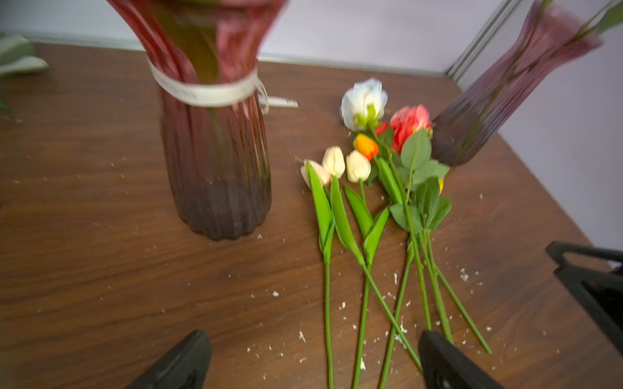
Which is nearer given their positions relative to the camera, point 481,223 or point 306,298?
point 306,298

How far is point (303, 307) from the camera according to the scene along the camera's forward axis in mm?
239

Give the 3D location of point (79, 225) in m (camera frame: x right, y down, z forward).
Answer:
(-0.233, 0.014, 0.218)

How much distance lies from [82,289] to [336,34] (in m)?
0.576

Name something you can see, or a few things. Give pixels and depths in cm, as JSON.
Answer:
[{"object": "ribboned vase", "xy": [215, 151], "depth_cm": 15.6}]

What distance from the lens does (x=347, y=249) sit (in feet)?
0.939

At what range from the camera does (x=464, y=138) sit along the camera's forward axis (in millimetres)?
395

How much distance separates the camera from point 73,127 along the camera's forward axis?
26.4 centimetres

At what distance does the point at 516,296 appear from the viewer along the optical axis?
330 millimetres

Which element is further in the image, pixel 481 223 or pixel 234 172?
pixel 481 223

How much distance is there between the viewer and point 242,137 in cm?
15.7

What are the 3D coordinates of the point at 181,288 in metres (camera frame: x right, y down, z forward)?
(-0.129, 0.072, 0.216)

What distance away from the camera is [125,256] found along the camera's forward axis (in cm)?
21.6

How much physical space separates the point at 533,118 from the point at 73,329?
879mm

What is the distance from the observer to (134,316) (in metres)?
0.197

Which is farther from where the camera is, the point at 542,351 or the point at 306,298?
the point at 542,351

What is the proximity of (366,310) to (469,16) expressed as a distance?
698 millimetres

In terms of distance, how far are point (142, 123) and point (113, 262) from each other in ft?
0.581
